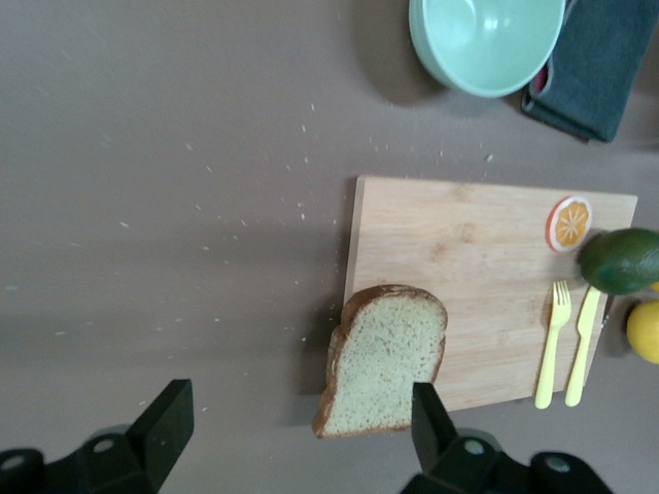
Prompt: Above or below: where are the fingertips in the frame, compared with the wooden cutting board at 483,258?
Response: Below

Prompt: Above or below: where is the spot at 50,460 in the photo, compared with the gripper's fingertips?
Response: Below

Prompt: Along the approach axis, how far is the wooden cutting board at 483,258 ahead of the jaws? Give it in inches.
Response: About 9 inches

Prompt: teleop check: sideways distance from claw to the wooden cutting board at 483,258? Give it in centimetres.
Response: Right 16 centimetres

